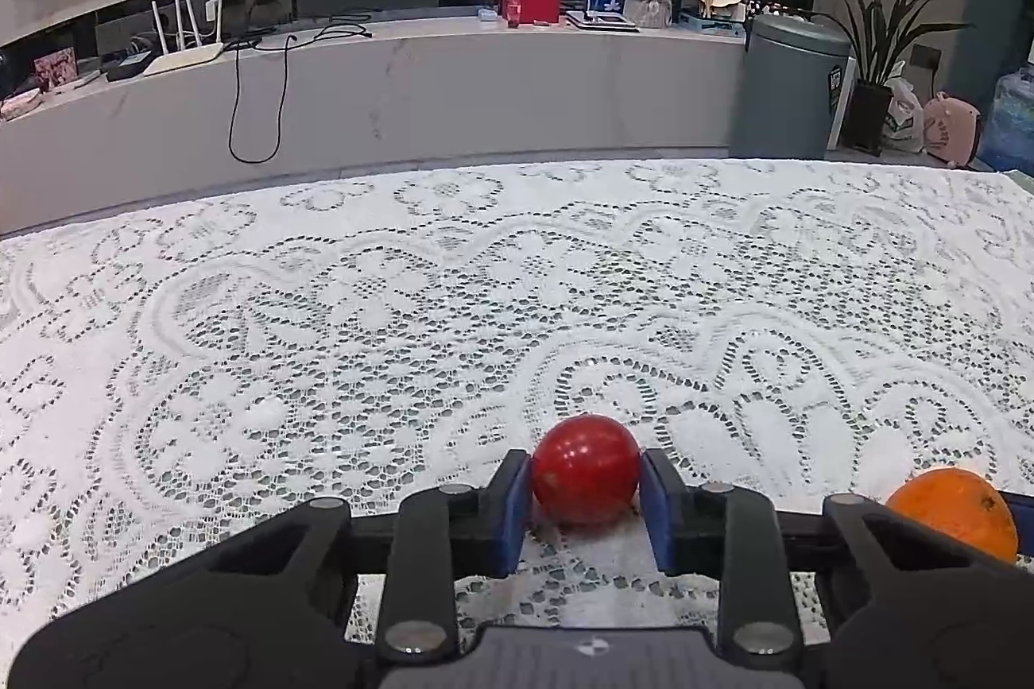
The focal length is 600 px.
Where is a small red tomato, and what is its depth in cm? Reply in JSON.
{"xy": [586, 469], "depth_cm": 14.3}
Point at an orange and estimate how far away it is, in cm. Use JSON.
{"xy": [957, 509], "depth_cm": 12.9}
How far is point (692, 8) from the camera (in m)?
1.470
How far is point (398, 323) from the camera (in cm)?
22.6
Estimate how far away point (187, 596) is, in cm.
5.6
